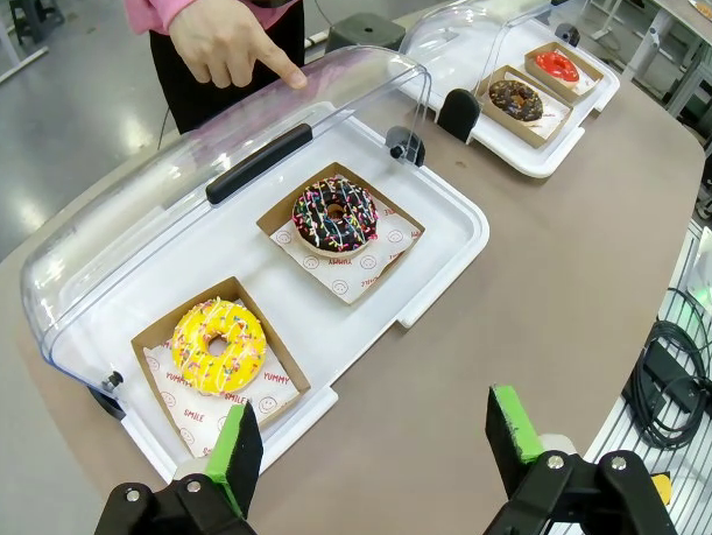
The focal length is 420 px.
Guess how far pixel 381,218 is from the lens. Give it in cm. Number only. 49.2
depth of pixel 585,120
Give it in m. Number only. 0.654
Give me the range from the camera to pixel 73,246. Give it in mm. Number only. 261
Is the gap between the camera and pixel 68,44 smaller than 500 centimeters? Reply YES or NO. YES.
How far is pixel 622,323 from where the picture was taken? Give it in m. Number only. 0.475
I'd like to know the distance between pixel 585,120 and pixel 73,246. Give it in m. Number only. 0.777
